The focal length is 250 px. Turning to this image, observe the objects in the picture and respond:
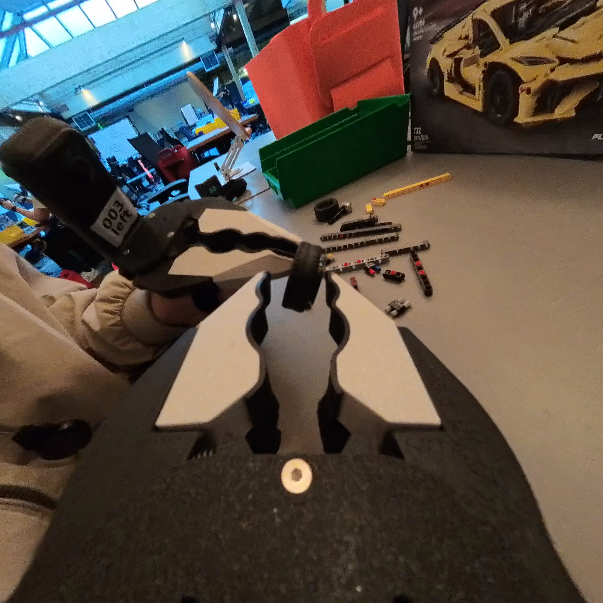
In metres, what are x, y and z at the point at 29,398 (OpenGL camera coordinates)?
(-0.216, -0.077, -0.201)

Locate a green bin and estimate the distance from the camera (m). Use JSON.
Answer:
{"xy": [339, 153], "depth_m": 0.488}

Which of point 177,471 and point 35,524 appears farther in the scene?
point 35,524

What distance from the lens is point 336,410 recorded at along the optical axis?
0.074m

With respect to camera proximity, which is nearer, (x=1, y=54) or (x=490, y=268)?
(x=490, y=268)

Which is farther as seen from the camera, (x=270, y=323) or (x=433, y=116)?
(x=433, y=116)

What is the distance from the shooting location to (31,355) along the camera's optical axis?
206 mm

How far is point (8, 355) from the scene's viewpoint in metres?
0.194

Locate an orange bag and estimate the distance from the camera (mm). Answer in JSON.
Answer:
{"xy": [326, 65], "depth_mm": 577}

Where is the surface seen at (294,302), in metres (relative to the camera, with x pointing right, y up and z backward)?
(-0.004, -0.001, -0.149)

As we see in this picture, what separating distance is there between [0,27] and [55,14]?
79.3 centimetres

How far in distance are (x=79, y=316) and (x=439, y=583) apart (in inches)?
15.01

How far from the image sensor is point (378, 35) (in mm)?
594

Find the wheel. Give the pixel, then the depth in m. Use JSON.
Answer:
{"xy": [303, 277], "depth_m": 0.139}

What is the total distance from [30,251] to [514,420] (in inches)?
165.46

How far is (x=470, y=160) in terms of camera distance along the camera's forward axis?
0.422 metres

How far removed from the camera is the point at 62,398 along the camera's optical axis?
0.216 metres

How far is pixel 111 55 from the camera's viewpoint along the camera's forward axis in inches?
179.68

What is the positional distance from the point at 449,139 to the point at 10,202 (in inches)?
149.72

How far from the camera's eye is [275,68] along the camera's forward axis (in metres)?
0.668
